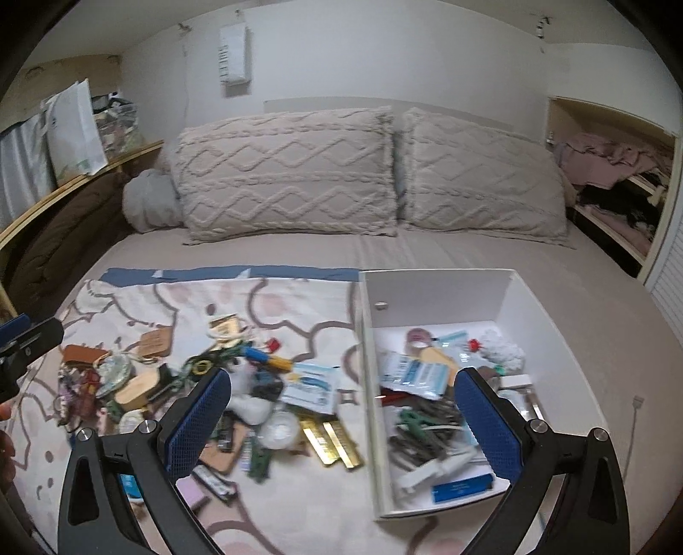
Q1. which is deeper the wide bed at (427, 256) or pixel (258, 269)
A1. the wide bed at (427, 256)

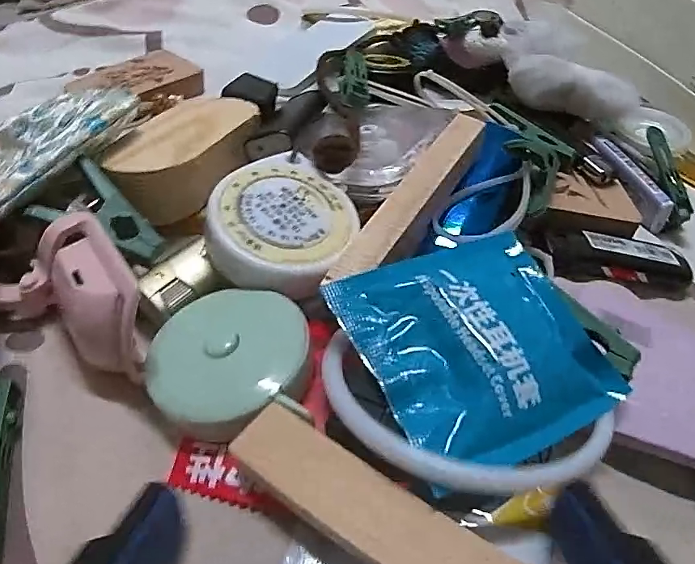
Q2. which is deeper the notebook at (692, 396) or the long wooden slat at (409, 525)
A2. the notebook

